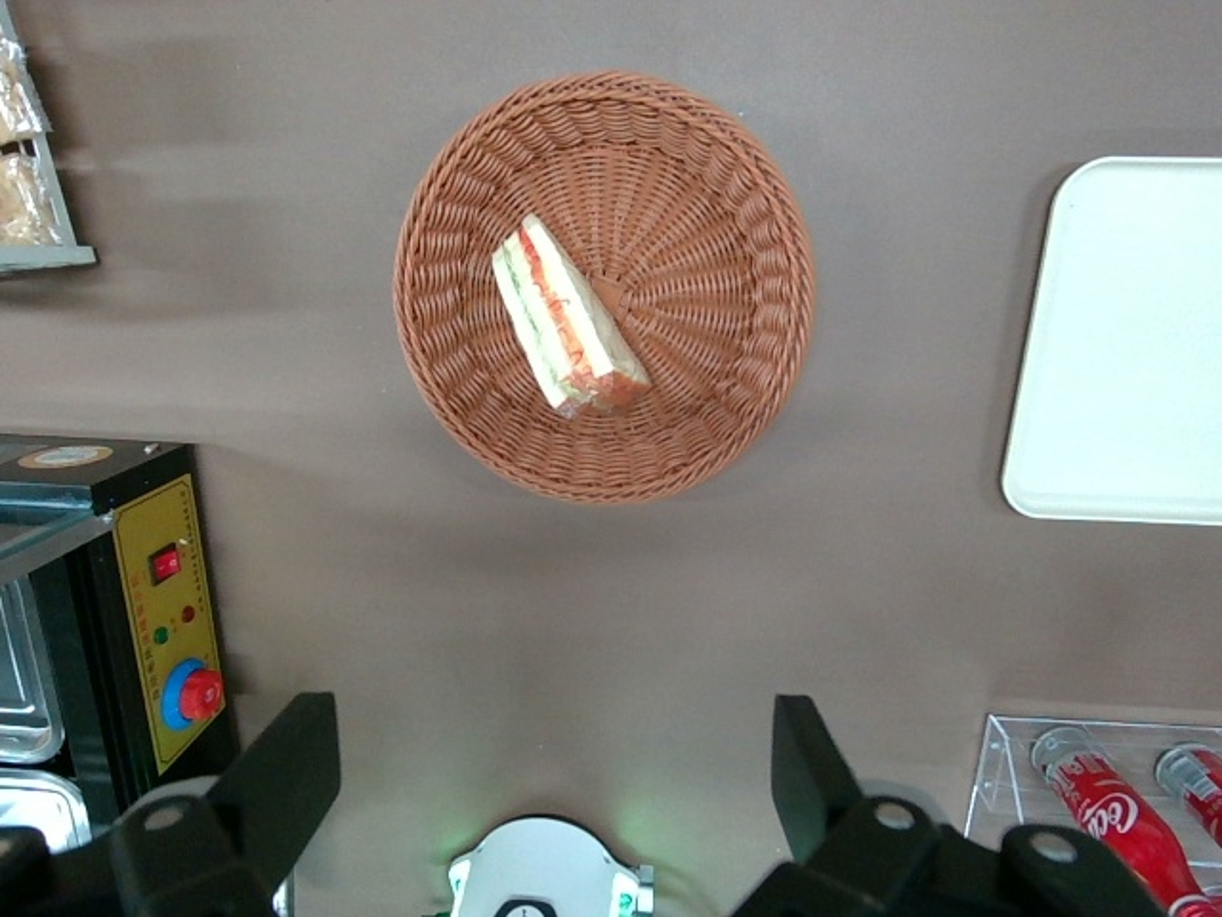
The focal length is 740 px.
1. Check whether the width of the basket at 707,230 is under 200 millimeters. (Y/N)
N.
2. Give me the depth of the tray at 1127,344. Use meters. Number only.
0.546
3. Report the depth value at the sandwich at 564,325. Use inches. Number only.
18.7
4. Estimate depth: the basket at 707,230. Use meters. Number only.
0.535
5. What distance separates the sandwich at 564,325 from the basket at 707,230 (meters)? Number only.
0.142
